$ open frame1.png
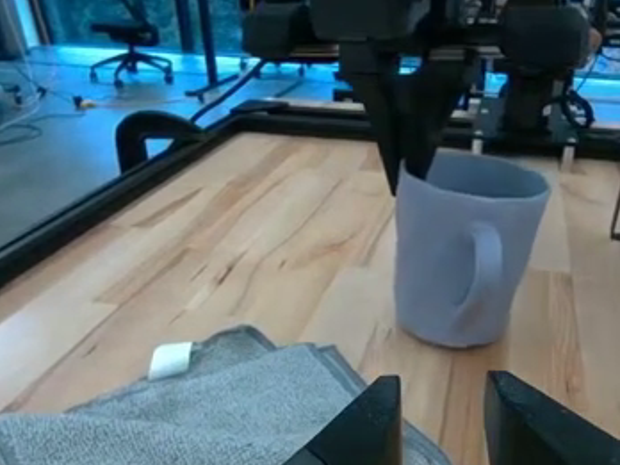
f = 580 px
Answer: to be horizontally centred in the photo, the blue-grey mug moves left.
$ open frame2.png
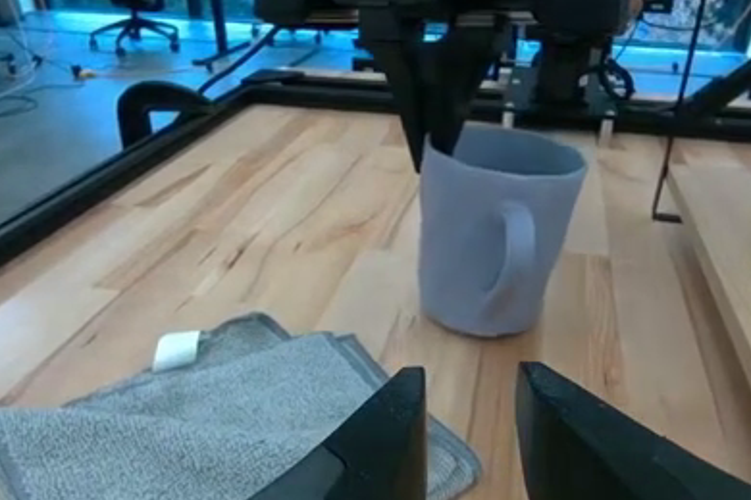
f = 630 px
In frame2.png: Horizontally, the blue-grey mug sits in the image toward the right.
